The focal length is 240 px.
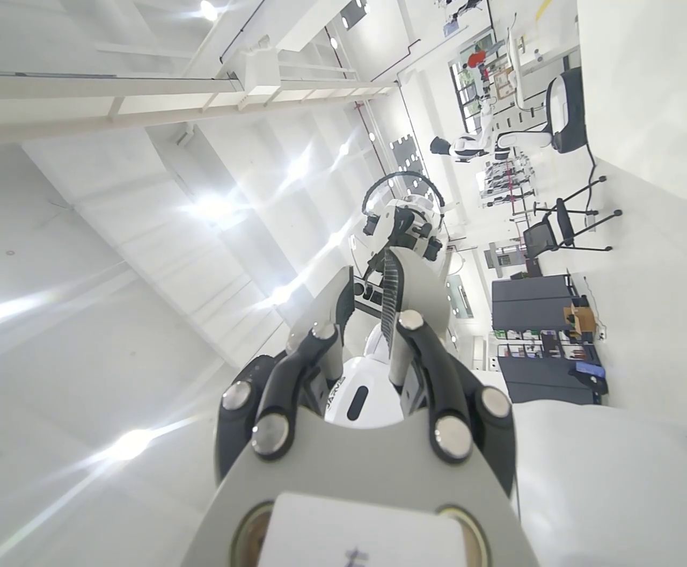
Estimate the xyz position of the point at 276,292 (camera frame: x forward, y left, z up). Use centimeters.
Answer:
(651.6, 238.1, -75.3)

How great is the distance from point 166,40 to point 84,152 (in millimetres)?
3052

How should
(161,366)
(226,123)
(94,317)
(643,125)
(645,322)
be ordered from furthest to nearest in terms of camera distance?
(226,123)
(161,366)
(94,317)
(645,322)
(643,125)

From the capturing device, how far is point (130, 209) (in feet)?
15.319

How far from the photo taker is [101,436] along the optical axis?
3788 millimetres

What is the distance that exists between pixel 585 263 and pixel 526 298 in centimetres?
158.5

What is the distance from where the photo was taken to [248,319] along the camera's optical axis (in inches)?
233.83

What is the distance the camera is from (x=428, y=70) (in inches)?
275.27

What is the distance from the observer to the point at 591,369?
3.669m

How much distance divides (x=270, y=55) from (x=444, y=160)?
5.141 metres

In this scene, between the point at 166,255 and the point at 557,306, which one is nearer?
the point at 557,306

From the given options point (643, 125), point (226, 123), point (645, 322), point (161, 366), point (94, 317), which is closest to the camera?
point (643, 125)

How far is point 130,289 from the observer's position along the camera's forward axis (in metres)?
4.443

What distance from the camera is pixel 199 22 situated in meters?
5.363

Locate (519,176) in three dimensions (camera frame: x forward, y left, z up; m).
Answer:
(5.820, -3.785, 2.153)

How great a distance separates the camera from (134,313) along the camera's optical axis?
439.7 centimetres

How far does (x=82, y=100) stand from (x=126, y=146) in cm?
129.7

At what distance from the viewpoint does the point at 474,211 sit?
7.033 meters

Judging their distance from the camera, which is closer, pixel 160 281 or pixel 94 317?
pixel 94 317

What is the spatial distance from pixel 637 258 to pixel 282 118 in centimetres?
789.7

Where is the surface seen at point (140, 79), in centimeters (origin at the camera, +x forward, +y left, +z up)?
(395.7, 369.5, 308.0)

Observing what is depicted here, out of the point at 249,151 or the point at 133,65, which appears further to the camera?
the point at 249,151

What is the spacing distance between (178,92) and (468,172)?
22.486 ft
